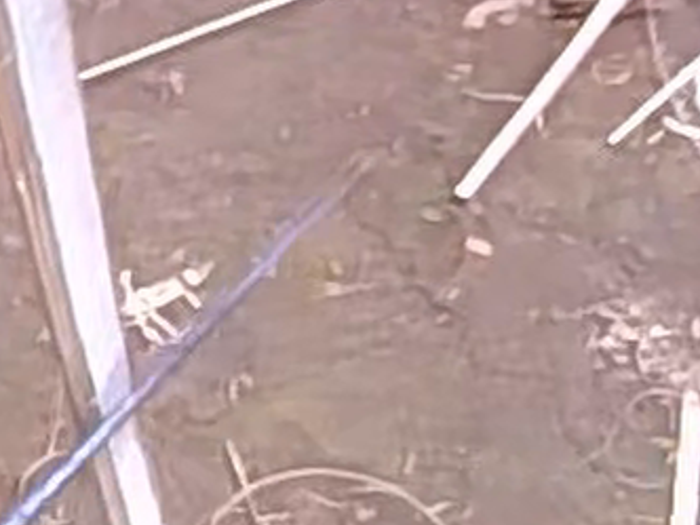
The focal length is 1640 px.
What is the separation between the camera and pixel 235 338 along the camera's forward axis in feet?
3.117

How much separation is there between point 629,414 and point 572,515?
0.244ft

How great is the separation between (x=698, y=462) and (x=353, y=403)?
0.631ft

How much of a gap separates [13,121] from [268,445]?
1.765 feet

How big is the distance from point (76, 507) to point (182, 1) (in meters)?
0.359

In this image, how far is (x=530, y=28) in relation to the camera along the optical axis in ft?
3.533

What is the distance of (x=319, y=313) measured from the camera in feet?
3.160

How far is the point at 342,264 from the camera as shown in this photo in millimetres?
982

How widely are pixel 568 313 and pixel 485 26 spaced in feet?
0.675

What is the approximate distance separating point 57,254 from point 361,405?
19.66 inches

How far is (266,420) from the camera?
920 millimetres

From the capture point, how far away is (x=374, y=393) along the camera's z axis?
939 millimetres

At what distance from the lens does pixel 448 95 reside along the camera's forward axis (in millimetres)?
1053

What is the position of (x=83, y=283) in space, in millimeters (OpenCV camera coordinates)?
(-78, 6, 478)

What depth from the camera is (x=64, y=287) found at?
0.468 metres

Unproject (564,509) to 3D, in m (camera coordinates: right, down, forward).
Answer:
(0.115, 0.135, 0.917)

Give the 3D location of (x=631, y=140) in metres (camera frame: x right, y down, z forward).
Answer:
(0.172, -0.075, 1.053)

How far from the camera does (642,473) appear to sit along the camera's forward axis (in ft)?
3.064
